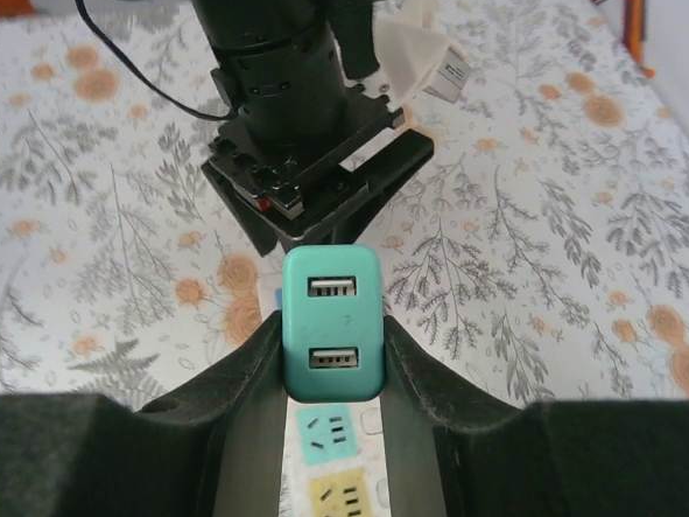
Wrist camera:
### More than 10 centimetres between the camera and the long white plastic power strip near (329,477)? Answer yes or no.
Yes

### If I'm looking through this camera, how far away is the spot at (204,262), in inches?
Approx. 14.3 inches

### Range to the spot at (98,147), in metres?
Approx. 0.402 metres

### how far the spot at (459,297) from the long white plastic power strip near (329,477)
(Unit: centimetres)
Approx. 17.0 centimetres

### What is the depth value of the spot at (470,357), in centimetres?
Approx. 34.5 centimetres

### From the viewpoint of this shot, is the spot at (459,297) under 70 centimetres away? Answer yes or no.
Yes

